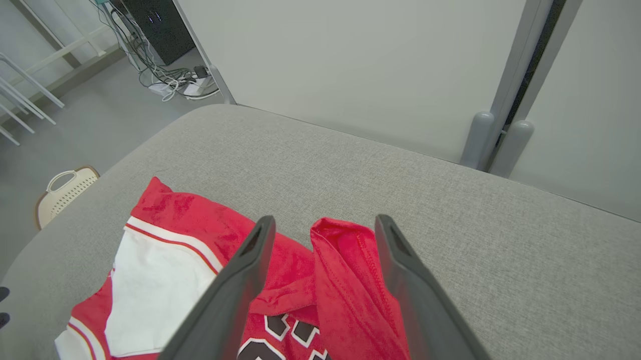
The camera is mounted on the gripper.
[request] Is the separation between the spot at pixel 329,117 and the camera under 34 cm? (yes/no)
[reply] no
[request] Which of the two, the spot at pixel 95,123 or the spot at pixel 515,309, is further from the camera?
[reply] the spot at pixel 95,123
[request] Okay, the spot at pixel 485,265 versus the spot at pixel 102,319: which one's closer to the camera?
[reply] the spot at pixel 485,265
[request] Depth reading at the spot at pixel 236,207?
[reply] 30.1 cm
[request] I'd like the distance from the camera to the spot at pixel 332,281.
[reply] 17.4 cm
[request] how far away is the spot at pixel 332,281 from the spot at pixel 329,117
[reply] 70.0 cm
